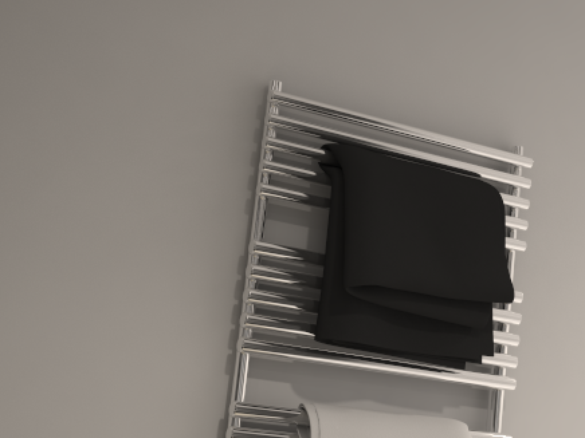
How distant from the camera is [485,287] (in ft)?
5.66

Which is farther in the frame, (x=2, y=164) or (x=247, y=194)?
(x=247, y=194)

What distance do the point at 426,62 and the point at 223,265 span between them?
488 mm

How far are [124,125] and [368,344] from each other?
46 centimetres

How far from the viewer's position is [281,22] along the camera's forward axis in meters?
1.79

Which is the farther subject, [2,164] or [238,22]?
[238,22]

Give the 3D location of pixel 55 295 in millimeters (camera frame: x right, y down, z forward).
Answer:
(-309, 101, 1587)

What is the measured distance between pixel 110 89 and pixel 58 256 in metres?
0.24

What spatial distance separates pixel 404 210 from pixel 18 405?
1.93 feet

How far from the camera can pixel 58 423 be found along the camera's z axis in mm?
1568

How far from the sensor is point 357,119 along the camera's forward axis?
5.83 feet

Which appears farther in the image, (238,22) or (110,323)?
(238,22)

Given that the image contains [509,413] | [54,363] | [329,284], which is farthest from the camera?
[509,413]

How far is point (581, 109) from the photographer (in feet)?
6.66

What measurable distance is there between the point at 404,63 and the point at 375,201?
307 mm

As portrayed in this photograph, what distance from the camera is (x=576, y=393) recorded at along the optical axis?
1.95 m

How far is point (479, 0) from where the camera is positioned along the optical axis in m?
1.96

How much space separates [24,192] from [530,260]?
0.83m

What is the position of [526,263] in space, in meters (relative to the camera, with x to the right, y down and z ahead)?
(0.39, 0.07, 1.94)

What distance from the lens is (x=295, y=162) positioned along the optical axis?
177 cm

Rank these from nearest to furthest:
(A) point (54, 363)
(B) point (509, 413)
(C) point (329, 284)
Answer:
(A) point (54, 363)
(C) point (329, 284)
(B) point (509, 413)

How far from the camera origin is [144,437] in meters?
1.62

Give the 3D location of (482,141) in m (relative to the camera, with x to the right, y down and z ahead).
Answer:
(0.31, -0.13, 1.93)
